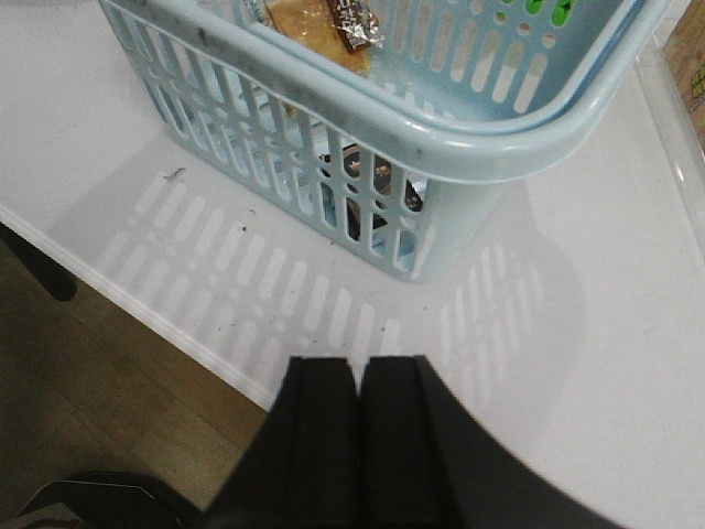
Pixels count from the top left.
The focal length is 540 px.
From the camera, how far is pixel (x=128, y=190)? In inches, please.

about 16.3 in

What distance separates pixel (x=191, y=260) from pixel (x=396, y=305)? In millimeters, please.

about 148 mm

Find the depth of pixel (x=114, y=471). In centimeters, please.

about 108.5 cm

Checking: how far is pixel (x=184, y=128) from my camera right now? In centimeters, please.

about 39.8 cm

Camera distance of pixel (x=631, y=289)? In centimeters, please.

about 38.6 cm

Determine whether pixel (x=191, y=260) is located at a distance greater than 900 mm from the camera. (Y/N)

N

